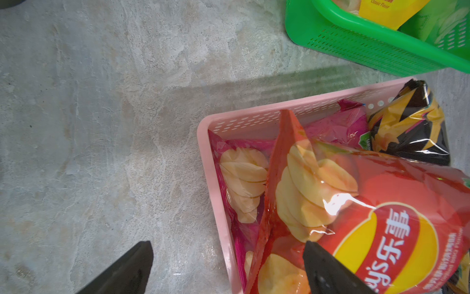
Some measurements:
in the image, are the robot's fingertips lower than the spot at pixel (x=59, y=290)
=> No.
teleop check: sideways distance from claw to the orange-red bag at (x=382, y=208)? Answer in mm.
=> It's 99 millimeters to the right.
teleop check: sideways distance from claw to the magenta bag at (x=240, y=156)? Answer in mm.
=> It's 12 millimeters to the right.
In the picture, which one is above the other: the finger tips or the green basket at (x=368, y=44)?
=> The green basket at (x=368, y=44) appears above the finger tips in the picture.
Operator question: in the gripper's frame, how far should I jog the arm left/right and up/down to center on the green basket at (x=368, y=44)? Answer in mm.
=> It's 213 millimeters to the right and 114 millimeters up.
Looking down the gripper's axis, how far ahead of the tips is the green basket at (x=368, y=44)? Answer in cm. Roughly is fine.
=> Approx. 23 centimeters.
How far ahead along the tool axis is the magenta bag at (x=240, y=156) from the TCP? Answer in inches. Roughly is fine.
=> 4 inches or so.
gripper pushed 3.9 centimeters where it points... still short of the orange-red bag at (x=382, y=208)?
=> no
